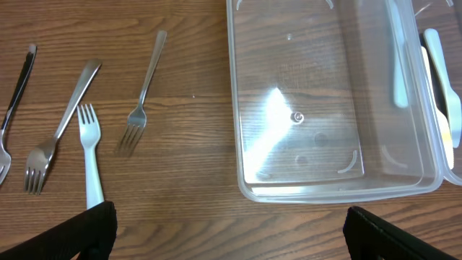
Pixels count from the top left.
Right now, the thin metal utensil at column 40, row 155 is 296 mm from the gripper tips.
In the tool frame, the up-or-down offset from the tool line to the white plastic handle at column 430, row 35 is 49 mm up.
To center the silver handle at column 94, row 63 on the tool axis, the gripper moves 186 mm to the left and 15 mm up.
Relative to the gripper, the white plastic handle at column 430, row 35 is on the right.
The gripper's remaining advance to be level with the silver handle at column 94, row 63 is 252 mm.
